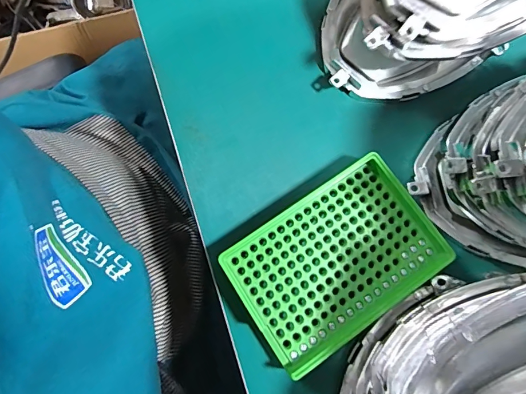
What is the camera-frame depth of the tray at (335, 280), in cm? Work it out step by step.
Edges: (253, 322), (420, 207)
Actual size across the view: about 14.5 cm
Size in pixels = sqrt((420 - 253)^2 + (322 - 207)^2) = 203 px
Focal length: about 380 px
Distance = focal length * actual size / size in pixels = 380 * 14.5 / 203 = 27.1 cm
